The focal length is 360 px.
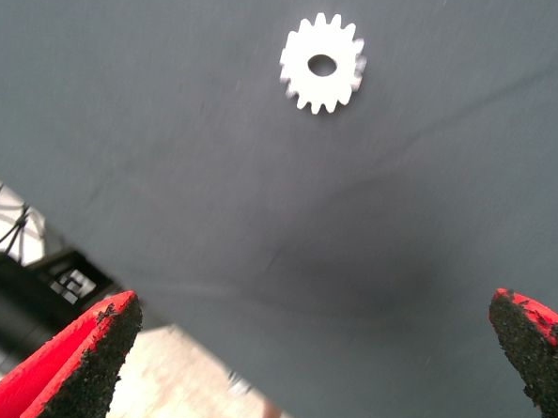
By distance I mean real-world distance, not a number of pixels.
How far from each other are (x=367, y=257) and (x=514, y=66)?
132 millimetres

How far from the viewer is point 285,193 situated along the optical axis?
22.1 centimetres

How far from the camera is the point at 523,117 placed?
188mm

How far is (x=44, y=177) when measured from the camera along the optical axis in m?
0.243

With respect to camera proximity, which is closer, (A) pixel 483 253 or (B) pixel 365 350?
(A) pixel 483 253

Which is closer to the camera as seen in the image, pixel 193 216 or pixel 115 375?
pixel 115 375

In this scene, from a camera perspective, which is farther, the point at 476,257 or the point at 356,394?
the point at 356,394

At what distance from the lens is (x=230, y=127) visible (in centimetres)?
20.4

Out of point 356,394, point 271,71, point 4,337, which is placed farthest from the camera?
point 4,337

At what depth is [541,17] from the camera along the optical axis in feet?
0.558

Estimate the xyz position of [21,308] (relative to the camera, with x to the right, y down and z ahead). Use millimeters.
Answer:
(-327, 126, 461)

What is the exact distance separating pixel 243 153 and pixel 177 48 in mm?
66

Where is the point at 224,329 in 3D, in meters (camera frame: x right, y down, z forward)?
(-0.040, 0.089, 0.268)

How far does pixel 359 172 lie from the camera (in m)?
0.210

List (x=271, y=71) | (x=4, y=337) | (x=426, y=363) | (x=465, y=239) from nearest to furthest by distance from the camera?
(x=271, y=71), (x=465, y=239), (x=426, y=363), (x=4, y=337)

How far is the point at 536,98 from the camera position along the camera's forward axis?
0.183 metres

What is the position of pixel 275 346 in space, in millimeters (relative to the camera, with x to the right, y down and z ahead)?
(-2, 102, 268)

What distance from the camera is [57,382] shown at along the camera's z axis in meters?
0.065

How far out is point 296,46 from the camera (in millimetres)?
183

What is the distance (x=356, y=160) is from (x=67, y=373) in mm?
173

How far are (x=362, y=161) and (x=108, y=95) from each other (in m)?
0.153

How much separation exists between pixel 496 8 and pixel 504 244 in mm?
130

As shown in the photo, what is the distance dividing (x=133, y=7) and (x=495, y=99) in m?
0.195
